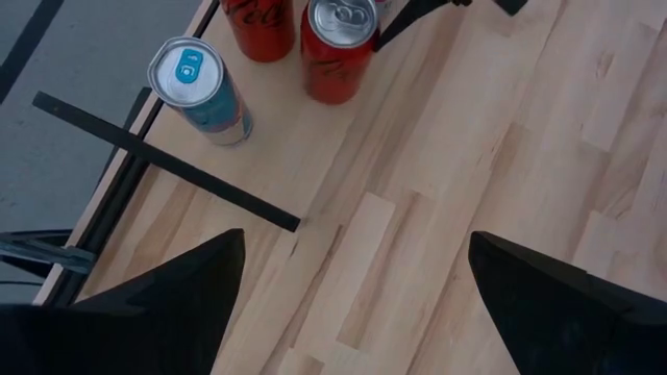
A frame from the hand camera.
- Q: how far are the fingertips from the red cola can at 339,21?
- 207 mm
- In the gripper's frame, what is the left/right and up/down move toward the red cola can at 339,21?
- left 8 mm, up 89 mm
